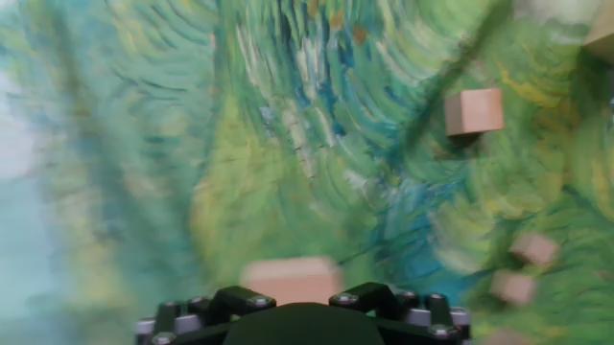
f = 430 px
Prompt: How far away does the spot at pixel (541, 171) sit from the point where this was shot? Give it in centimetres.
Response: 36.3 cm

Prompt: depth of the spot at pixel (301, 33)
Give it in centimetres.
Response: 33.7 cm

Prompt: Distance, the spot at pixel (118, 305) to the spot at pixel (194, 43)? Give it in centimetres.
Response: 20.3 cm

Prompt: Depth estimate for the spot at pixel (118, 305), please. Give it in centimetres.
Response: 32.2 cm

Prompt: For this image, determine the depth of the spot at pixel (579, 47). Give it in centimetres.
Response: 36.6 cm

